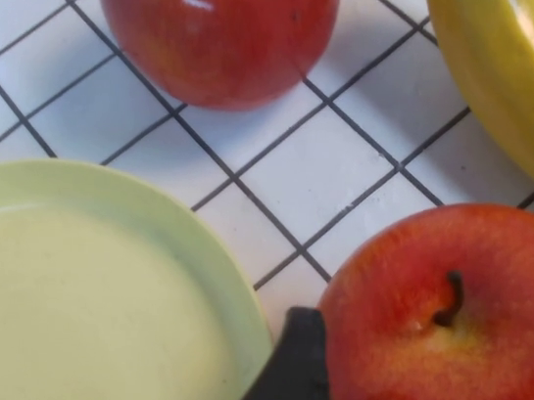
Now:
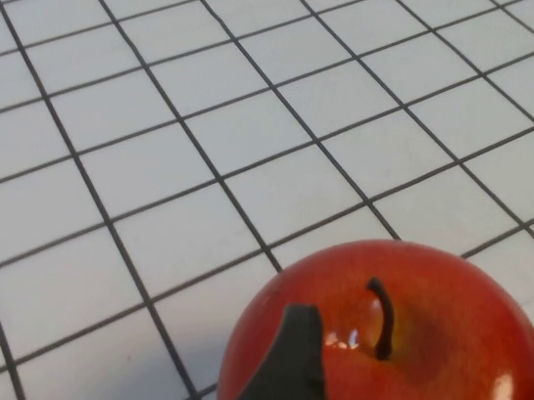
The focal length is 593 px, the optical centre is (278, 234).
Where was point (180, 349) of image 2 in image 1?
[104, 29]
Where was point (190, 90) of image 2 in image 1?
out of view
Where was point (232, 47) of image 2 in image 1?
out of view
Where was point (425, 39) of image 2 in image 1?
out of view
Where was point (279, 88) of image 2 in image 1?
out of view
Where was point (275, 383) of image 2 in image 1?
on the gripper
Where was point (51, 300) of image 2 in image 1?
out of view
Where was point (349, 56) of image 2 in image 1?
out of view
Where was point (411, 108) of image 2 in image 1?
out of view
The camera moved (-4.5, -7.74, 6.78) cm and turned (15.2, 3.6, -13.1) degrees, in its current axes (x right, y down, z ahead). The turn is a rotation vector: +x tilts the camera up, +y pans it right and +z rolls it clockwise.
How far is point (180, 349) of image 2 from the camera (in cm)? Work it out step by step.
In image 1: (104, 29)
Lens distortion: small
With the camera's turn undone = (104, 29) rotated by (-15.2, -3.6, 13.1) degrees = (107, 155)
Disparity in y = 155 - 349 = -194 px
Pixels from centre = 155 - 234 = -79 px
Depth = (focal length * move down - pixels from centre * move ahead) / disparity = (593 * (-7.74) - (-79) * 6.78) / (-194) = (-4589.82 - (-535.62)) / (-194) = -4054.2 / (-194) = 20.9 cm
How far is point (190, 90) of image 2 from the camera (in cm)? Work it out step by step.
In image 1: out of view, so can't triangulate
Depth by eye ≈ 30.3 cm
